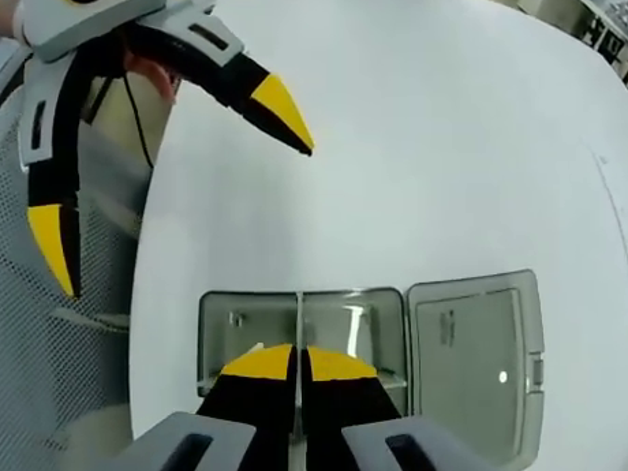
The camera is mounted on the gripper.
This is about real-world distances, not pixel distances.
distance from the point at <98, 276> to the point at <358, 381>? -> 226 mm.
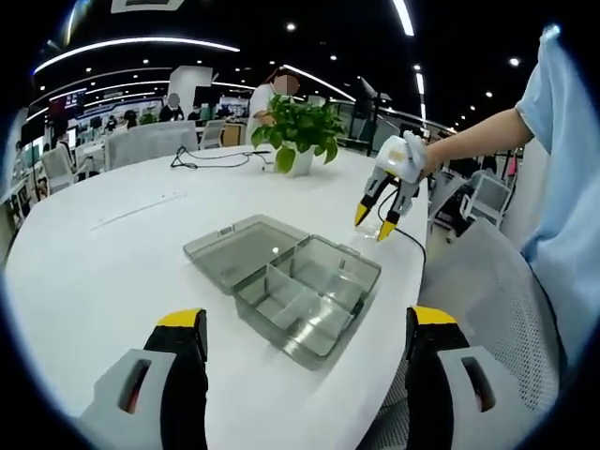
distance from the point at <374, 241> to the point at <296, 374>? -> 313 mm.
